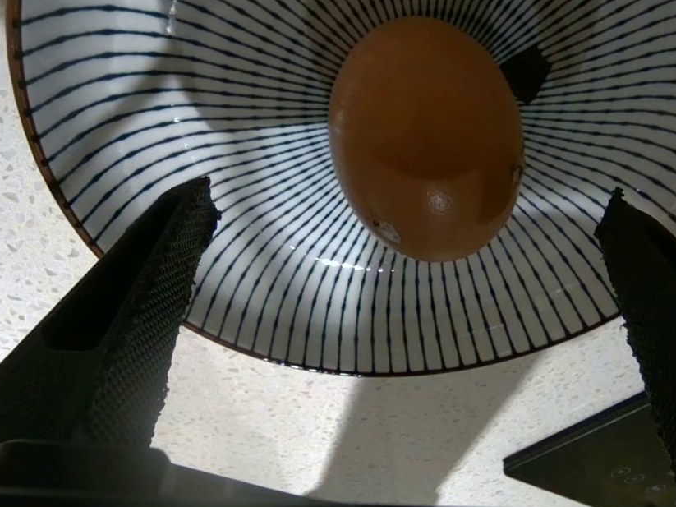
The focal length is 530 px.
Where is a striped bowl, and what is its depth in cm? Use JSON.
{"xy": [158, 88], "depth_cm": 12.6}
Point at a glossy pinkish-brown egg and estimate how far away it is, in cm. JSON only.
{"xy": [425, 137], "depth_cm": 10.3}
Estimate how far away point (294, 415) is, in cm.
26.2
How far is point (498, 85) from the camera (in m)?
0.11
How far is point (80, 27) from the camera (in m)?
0.11
